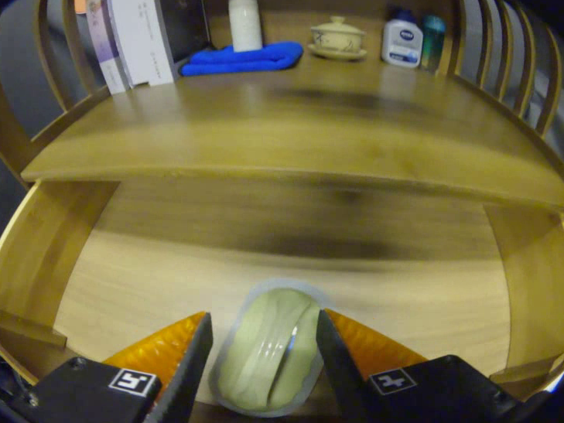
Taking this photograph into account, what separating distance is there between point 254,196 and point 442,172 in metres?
0.19

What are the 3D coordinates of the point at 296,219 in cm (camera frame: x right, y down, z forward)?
(1.4, 0.8, 23.9)

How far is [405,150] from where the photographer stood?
12.7 cm

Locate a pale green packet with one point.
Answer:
(268, 353)

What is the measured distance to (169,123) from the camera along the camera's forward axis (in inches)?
6.21

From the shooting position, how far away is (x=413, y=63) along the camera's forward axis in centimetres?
28.5

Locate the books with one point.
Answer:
(145, 20)

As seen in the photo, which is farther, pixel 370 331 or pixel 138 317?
pixel 138 317

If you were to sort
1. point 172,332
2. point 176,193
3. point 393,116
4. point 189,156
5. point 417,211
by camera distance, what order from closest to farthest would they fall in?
point 172,332
point 189,156
point 393,116
point 417,211
point 176,193

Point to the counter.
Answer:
[292,144]

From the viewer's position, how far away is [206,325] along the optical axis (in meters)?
0.12

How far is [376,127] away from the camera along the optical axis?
14.4cm

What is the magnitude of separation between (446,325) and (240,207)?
23.9 centimetres

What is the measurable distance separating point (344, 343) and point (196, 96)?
0.24 meters

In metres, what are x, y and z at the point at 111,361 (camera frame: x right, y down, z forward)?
(-0.069, 0.070, 0.064)

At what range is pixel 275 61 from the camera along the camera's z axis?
0.773ft

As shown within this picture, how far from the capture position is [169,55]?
21.1 centimetres

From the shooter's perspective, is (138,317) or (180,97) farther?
(180,97)

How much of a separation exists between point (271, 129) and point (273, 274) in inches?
5.10

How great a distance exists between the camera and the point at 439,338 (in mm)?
149
